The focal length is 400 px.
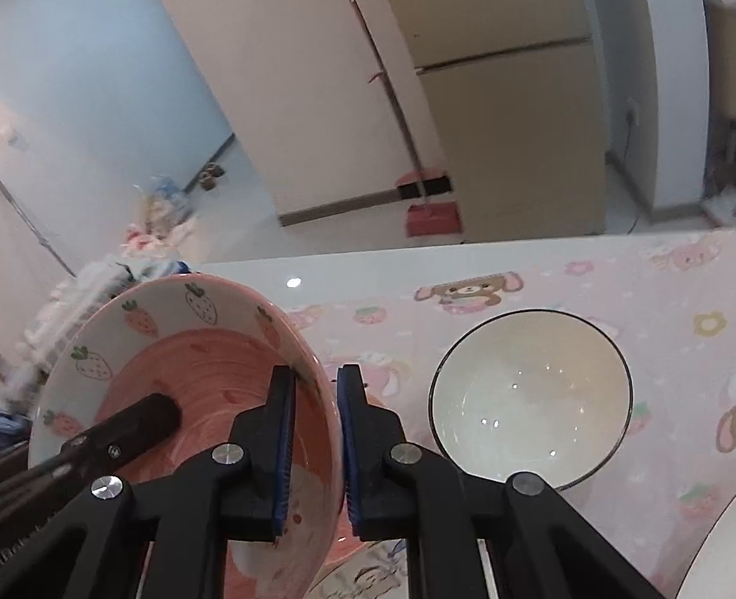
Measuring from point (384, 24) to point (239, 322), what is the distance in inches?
50.09

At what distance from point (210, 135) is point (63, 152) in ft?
5.139

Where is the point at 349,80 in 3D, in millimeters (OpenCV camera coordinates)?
(-50, -855, 1393)

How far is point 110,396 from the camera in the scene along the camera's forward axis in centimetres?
13.4

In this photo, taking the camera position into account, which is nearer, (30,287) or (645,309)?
(645,309)

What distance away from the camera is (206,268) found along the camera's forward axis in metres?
0.525

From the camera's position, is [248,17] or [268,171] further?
[268,171]

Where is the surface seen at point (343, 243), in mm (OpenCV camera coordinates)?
(-106, -244, 1728)

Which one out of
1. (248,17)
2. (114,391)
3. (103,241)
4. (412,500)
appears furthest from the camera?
(103,241)

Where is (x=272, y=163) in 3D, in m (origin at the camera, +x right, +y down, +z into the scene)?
(-0.442, -0.641, 1.756)

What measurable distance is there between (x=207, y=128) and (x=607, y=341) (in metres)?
3.679

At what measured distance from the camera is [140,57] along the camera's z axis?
2340mm

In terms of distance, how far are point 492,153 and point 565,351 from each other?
3.265 feet

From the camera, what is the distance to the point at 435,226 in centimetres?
151.7

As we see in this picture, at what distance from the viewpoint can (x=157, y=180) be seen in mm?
2562

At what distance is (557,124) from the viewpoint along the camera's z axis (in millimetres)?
961

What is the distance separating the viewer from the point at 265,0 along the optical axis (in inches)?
46.18

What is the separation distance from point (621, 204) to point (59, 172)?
9.650 feet

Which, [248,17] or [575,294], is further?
[248,17]

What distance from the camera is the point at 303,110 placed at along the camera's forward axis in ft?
5.004

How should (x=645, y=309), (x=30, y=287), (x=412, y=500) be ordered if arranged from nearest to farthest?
1. (x=412, y=500)
2. (x=645, y=309)
3. (x=30, y=287)

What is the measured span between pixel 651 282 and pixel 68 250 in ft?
8.463

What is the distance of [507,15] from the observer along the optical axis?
771 mm
